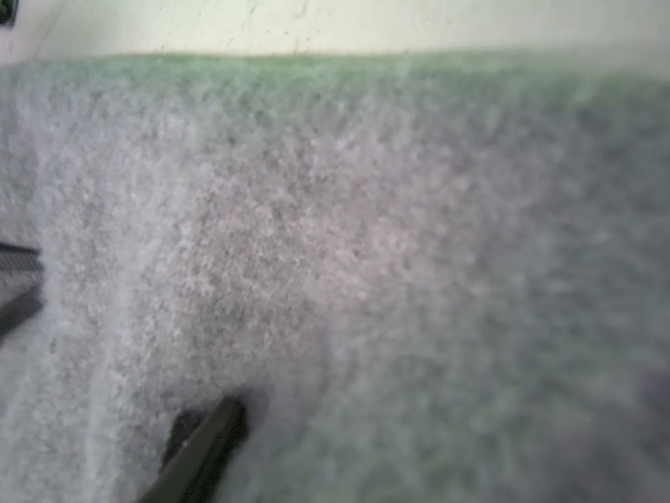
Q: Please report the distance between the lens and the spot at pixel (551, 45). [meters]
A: 0.09 m
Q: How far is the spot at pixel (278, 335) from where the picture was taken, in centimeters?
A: 9 cm
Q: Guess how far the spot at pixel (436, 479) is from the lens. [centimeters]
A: 6 cm
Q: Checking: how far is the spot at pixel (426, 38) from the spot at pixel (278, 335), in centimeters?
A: 11 cm
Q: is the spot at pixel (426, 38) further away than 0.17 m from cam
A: No
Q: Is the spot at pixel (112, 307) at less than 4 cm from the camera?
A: No
